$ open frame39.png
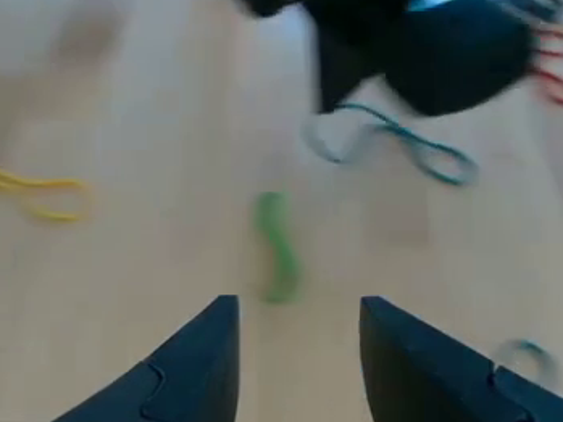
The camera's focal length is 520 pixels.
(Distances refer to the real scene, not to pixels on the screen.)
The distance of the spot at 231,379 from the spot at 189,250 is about 227 millimetres.
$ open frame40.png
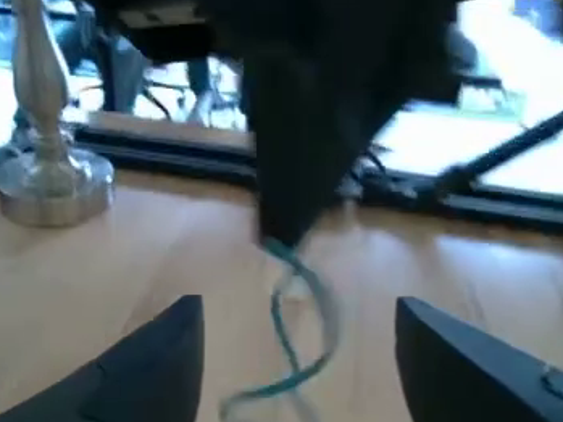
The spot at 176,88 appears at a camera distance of 2710 millimetres.
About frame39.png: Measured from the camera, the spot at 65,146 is 343 millimetres away.
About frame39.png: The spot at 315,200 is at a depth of 345 millimetres.
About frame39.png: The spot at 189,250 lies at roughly 310 millimetres from the camera.
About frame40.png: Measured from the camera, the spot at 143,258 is 504 millimetres away.
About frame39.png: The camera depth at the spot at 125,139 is 354 millimetres.
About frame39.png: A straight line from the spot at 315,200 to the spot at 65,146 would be 172 millimetres long.
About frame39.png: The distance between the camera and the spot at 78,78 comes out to 381 millimetres.
